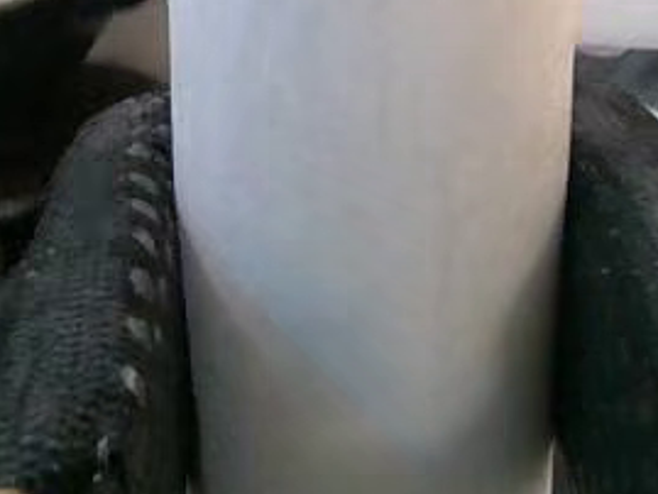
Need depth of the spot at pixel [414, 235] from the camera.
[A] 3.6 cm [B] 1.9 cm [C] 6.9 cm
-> C
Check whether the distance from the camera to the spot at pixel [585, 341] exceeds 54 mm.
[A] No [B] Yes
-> B
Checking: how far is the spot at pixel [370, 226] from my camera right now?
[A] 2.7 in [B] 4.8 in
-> A
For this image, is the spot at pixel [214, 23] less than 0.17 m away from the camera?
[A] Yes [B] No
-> A
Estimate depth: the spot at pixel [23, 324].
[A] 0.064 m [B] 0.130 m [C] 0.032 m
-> A
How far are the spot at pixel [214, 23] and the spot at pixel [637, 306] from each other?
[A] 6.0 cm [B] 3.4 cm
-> B
